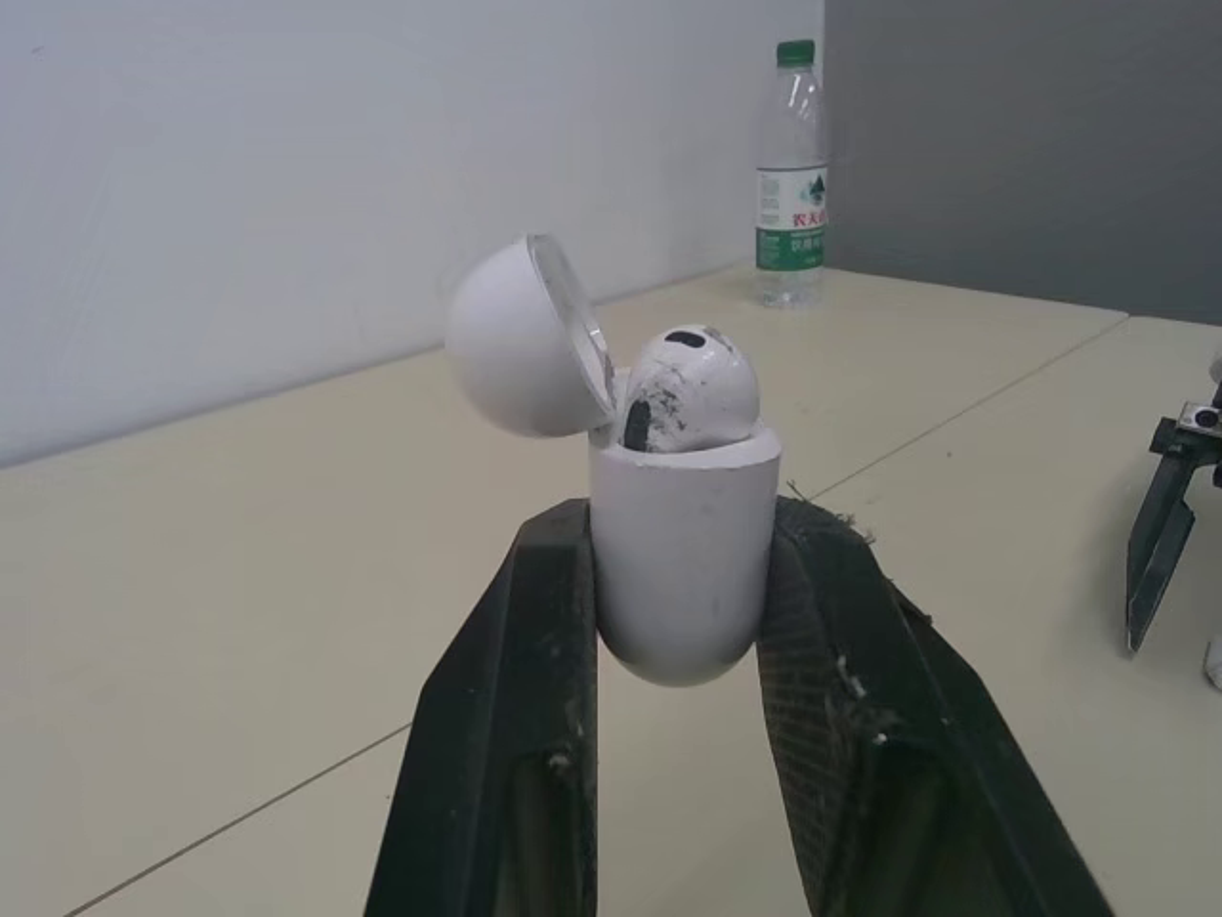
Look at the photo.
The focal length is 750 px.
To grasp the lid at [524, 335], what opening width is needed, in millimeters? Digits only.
15
